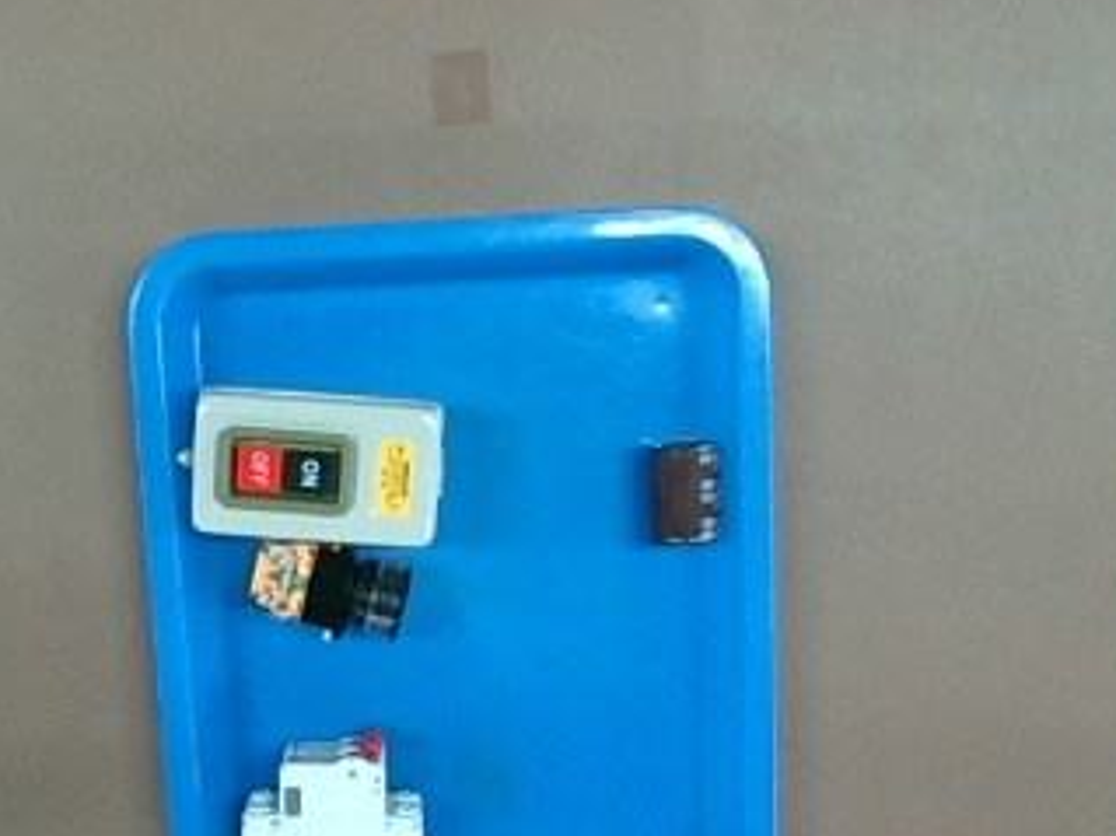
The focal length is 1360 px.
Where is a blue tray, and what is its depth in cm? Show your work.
Position in the image: (571, 697)
Edge pixels: (156, 620), (770, 584)
Size in pixels = sqrt((770 - 156)**2 + (620 - 584)**2) = 615 px
True size ~ 26.1 cm
Distance = focal length * true size / size in pixels = 1360 * 26.1 / 615 = 57.7 cm
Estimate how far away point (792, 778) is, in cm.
62.1
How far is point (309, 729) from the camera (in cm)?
61.3
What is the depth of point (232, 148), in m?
0.570
